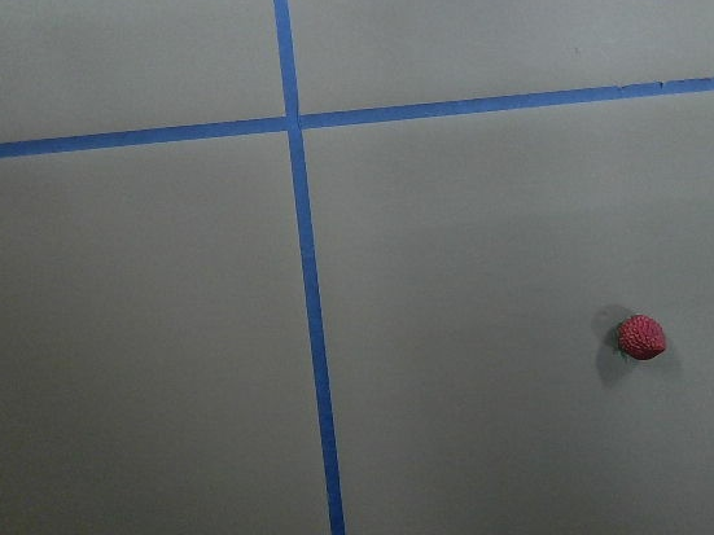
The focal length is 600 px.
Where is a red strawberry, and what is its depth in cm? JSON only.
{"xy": [642, 340], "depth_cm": 41.0}
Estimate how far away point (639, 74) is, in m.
0.436
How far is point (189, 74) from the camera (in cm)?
41.7
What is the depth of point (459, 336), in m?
0.429
